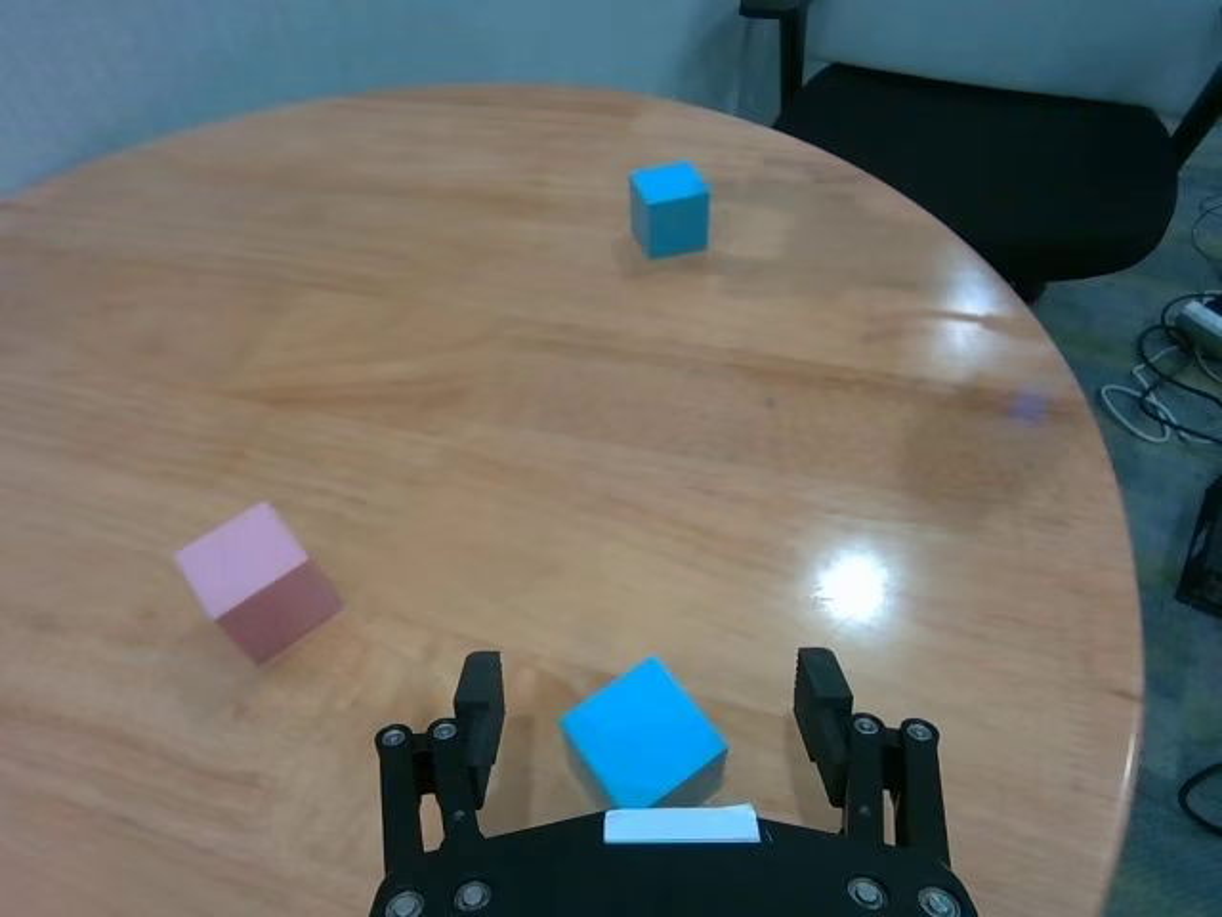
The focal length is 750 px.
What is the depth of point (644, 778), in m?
0.173
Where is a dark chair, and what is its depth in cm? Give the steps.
Position in the image: (993, 134)
Endpoints: (774, 121), (1175, 205)
Size in the image = sqrt((1175 - 774)^2 + (205 - 121)^2) = 410 px
True size: about 53.0 cm
Distance from the camera = focal length * true size / size in the image = 750 * 53.0 / 410 = 97.0 cm
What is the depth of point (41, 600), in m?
0.249
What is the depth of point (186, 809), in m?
0.203
